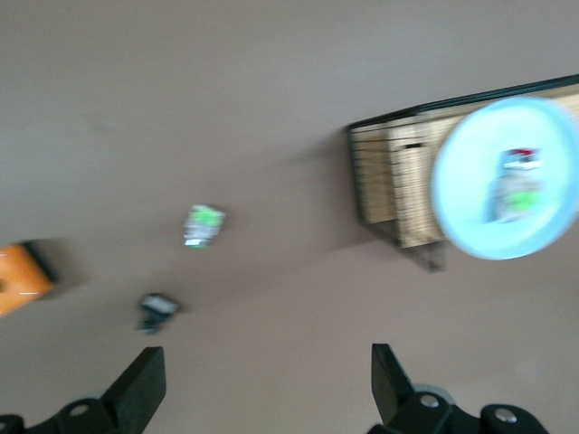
Operator: In this camera frame, is the button at 515,183 above or below where the gripper is pointing, i.e. should it move up or down?
Robot: up
Operator: How much do the fingers need to go left or right to get in line with the button at 515,183 in cm?
Robot: right: 26.5 cm
Operator: how far the plate at 466,203 from gripper fingers
Measure in cm.
Robot: 32.9 cm
